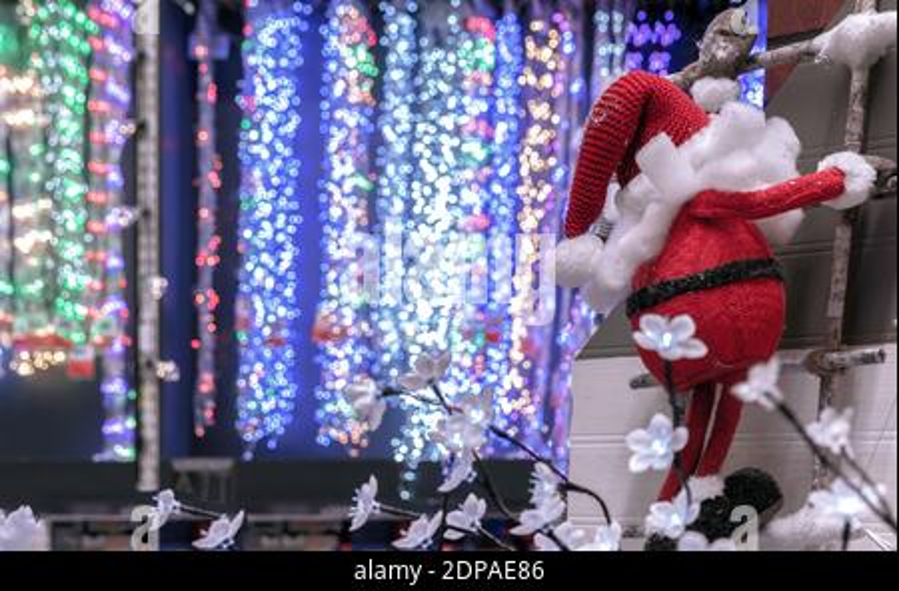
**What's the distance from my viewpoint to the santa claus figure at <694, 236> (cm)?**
roughly 173.3 cm

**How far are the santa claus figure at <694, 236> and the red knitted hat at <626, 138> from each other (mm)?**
roughly 154 mm

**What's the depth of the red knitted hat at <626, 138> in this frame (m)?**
roughly 1.793 m

